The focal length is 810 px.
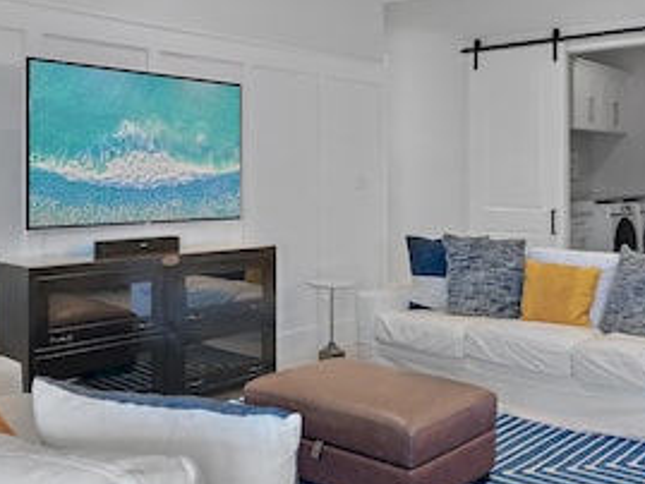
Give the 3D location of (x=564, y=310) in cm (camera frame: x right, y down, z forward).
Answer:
(124, 34, 430)

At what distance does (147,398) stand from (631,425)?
9.92 ft

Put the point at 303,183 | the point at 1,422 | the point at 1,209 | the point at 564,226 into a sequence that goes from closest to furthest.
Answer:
the point at 1,422 < the point at 1,209 < the point at 303,183 < the point at 564,226

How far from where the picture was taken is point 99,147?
12.9 feet

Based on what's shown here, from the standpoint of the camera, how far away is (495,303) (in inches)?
176

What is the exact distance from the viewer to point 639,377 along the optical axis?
149 inches

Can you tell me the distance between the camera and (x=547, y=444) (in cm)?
380

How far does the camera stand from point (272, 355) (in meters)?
4.55

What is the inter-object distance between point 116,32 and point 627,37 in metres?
4.02

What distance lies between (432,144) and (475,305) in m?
3.11

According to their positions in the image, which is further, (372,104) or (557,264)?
(372,104)

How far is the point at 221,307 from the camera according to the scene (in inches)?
168

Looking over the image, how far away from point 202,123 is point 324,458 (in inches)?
83.3

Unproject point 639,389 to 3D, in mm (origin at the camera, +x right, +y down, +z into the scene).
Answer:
(1427, 659, 3821)

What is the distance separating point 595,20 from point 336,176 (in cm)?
252

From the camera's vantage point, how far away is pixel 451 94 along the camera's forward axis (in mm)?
7209

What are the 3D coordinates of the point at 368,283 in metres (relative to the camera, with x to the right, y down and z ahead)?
(0.32, 0.29, 5.87)

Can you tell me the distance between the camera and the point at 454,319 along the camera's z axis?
14.6ft

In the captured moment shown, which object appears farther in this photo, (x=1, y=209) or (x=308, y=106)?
(x=308, y=106)

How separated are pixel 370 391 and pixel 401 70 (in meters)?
4.94

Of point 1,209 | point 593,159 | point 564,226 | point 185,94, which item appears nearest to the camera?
point 1,209

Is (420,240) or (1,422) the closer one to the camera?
(1,422)

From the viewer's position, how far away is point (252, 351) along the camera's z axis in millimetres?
4459
